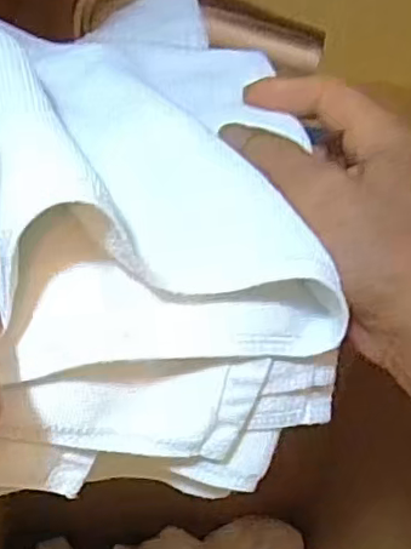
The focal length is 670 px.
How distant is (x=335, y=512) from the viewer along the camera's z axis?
0.932 m

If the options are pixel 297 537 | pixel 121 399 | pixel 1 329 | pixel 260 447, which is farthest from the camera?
pixel 297 537

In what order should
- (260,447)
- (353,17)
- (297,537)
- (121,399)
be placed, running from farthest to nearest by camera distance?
(297,537) → (353,17) → (260,447) → (121,399)

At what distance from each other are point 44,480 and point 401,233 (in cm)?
16.6

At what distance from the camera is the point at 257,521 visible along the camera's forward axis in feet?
3.220

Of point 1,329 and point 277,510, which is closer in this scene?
point 1,329

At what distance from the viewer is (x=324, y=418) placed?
29.6cm

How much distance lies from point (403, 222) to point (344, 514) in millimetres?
753

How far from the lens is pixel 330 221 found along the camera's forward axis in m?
0.257

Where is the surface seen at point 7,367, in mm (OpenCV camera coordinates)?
(-71, 34, 236)

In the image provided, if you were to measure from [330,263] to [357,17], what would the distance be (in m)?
0.543

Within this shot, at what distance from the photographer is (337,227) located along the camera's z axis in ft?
0.843

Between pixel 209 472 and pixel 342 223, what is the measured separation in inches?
4.47

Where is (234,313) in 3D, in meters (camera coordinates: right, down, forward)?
(0.011, 0.015, 0.258)

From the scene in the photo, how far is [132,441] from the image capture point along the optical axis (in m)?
0.258

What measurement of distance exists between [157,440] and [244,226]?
89 mm

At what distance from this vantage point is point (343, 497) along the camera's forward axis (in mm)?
928

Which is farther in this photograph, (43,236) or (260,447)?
(260,447)

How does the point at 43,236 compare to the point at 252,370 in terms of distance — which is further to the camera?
the point at 252,370

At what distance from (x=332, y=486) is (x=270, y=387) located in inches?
28.67

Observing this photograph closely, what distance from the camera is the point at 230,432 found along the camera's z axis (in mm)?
267

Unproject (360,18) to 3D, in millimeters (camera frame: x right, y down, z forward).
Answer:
(149, -248, 725)

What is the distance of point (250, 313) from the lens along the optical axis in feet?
0.853
